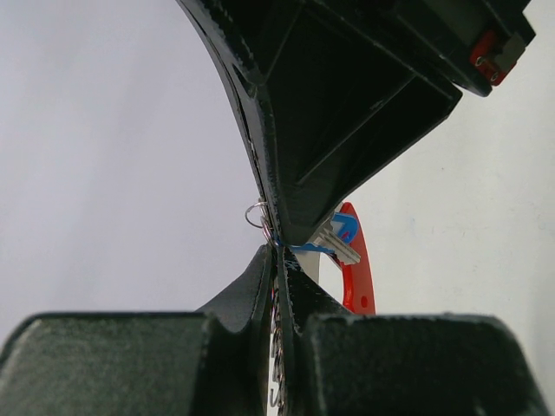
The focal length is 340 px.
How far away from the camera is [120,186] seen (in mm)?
656

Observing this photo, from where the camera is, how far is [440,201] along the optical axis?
434mm

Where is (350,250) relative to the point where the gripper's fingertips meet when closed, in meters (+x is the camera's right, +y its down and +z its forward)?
(0.035, 0.001, 0.012)

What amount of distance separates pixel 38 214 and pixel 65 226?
0.155 feet

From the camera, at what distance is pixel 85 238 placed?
62.1 cm

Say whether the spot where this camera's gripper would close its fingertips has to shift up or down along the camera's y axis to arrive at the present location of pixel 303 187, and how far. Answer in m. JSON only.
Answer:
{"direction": "up", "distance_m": 0.026}

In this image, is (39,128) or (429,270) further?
(39,128)

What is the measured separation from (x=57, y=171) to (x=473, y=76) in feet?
2.29

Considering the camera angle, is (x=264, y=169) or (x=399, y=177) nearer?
(x=264, y=169)

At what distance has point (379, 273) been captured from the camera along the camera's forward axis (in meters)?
0.49

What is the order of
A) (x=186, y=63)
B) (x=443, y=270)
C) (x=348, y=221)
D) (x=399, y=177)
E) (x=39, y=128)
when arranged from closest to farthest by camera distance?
(x=348, y=221)
(x=443, y=270)
(x=399, y=177)
(x=39, y=128)
(x=186, y=63)

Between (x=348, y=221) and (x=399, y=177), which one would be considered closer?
(x=348, y=221)

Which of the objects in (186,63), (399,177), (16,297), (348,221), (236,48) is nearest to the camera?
(236,48)

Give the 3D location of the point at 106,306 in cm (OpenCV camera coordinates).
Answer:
(-31.7, 17.0, 61.7)

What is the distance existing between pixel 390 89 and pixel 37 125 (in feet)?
2.34

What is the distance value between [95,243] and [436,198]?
58.2cm

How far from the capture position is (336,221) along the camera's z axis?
14.9 cm

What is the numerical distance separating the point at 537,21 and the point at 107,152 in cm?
69.2

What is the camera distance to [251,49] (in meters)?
0.07

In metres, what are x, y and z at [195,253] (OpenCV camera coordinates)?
(-0.174, 0.083, 0.705)

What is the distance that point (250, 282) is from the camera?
0.326 feet

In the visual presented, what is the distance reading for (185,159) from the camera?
718mm

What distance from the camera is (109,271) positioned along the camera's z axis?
0.63 m

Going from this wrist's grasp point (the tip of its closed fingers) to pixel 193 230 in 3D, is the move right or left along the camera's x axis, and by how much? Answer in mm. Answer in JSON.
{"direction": "left", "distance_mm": 177}

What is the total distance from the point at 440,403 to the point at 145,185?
70.8cm

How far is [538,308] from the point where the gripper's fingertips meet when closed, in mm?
294

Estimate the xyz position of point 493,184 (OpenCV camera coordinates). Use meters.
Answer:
(0.241, -0.033, 0.379)
